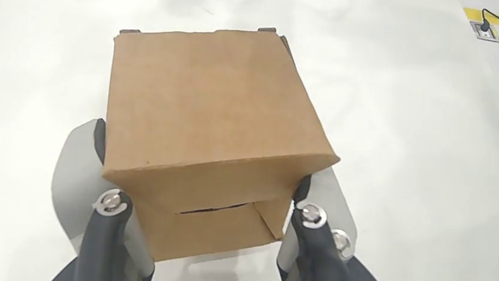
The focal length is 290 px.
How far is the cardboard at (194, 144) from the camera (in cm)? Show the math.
Actual size ≈ 7.6 cm
Endpoints: (106, 146), (329, 143)
Size in pixels = sqrt((329 - 106)^2 + (146 - 143)^2) = 223 px
Depth = focal length * actual size / size in pixels = 290 * 7.6 / 223 = 9.9 cm
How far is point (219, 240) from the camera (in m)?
0.15
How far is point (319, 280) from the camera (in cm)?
7.1
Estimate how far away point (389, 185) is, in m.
0.21
